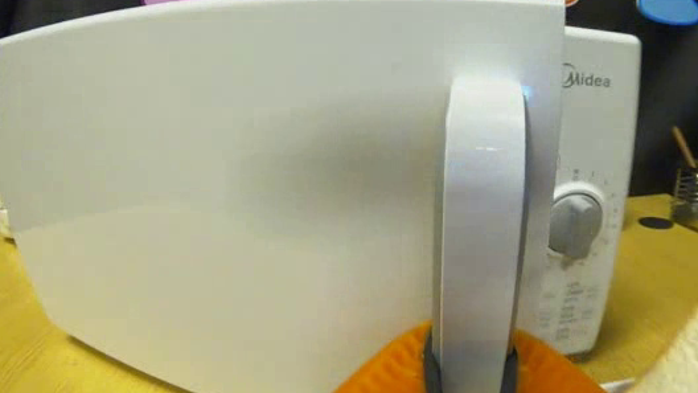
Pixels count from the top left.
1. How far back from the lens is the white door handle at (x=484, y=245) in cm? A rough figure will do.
9
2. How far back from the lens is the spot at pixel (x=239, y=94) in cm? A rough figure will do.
13
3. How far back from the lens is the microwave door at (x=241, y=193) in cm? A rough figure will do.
14
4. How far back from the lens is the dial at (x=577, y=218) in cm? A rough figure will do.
19
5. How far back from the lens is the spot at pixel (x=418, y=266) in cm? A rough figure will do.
13
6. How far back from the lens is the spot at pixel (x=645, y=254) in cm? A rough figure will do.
38
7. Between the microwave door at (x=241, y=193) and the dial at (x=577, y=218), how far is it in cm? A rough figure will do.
15
